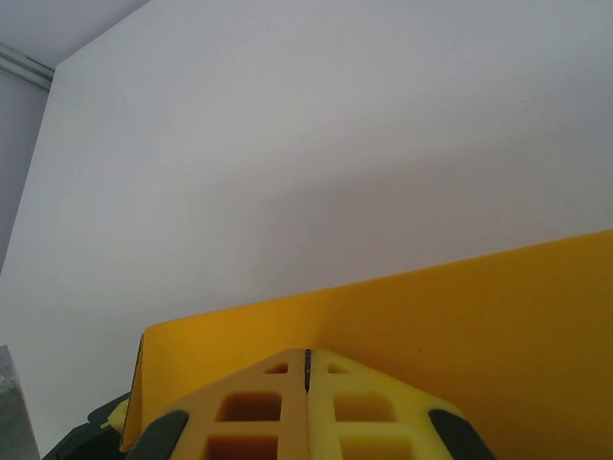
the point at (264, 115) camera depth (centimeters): 28.4
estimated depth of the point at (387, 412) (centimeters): 7.0
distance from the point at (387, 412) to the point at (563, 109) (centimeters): 16.4
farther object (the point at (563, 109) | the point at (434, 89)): point at (434, 89)
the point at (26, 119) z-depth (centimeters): 59.9
